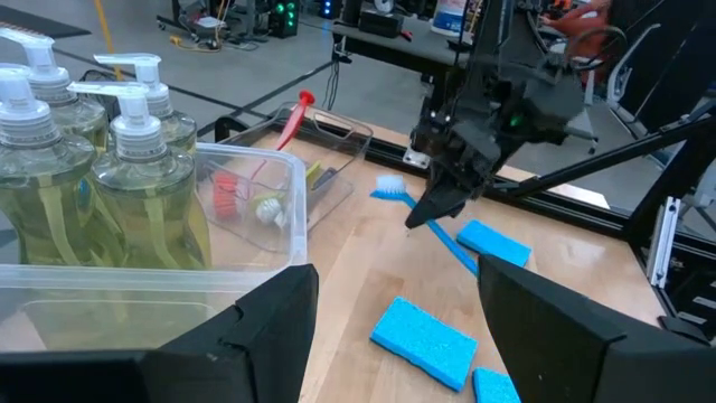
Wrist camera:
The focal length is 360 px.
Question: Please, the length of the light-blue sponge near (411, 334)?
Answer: around 10.2 cm

